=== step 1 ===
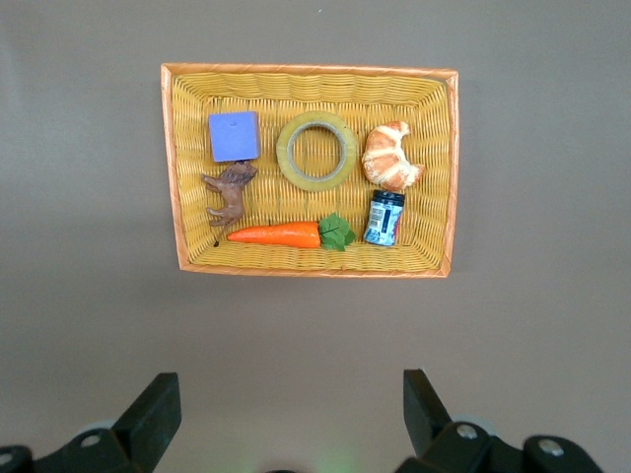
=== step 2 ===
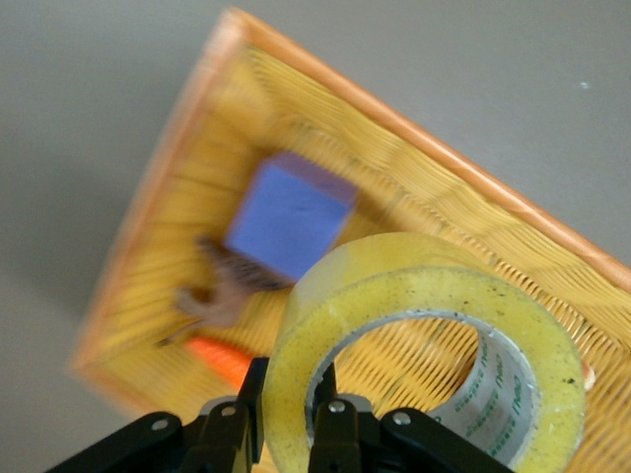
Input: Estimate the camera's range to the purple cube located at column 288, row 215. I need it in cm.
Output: Its depth is about 24 centimetres.
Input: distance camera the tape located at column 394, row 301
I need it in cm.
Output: Maybe 12 centimetres.
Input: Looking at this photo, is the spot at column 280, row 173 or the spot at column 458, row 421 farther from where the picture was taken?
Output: The spot at column 280, row 173 is deeper.
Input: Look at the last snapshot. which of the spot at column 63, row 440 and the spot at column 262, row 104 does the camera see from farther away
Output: The spot at column 63, row 440 sits farther back.
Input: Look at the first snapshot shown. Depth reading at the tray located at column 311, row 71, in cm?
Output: 49 centimetres from the camera.
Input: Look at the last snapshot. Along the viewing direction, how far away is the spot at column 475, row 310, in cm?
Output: 12 centimetres, roughly.
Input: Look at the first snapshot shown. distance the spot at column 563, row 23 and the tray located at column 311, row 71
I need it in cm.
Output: About 37 centimetres.
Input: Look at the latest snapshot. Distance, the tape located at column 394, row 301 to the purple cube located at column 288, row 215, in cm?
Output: Approximately 14 centimetres.
